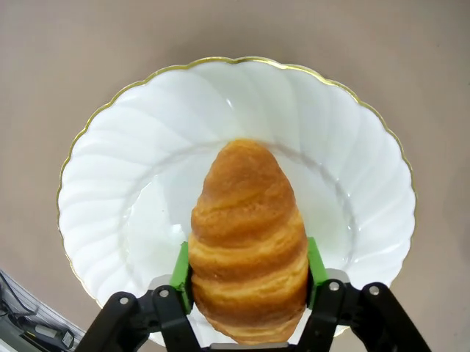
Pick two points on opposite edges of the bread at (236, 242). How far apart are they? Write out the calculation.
Actual size ~ 5.3 cm
Endpoints: (189, 242), (307, 242)
Size in pixels = 307 - 189 = 118 px
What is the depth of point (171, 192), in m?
0.134
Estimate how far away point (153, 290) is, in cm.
10.2
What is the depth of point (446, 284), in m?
0.180
